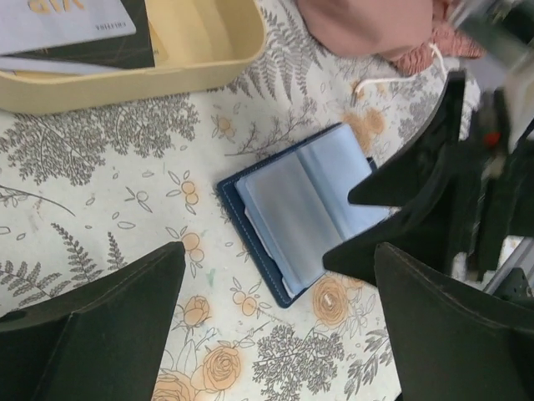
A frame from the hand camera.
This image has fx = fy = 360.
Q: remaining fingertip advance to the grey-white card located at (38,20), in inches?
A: 4.3 inches.
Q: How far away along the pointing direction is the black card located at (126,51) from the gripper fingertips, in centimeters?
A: 12.2 centimeters.
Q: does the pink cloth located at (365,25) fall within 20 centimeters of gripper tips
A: No.
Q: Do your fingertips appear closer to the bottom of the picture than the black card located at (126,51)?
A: Yes.
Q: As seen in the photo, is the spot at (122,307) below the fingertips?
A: Yes.
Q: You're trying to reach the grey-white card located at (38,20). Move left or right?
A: Left.
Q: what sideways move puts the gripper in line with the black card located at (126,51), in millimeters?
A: 92 millimeters left.
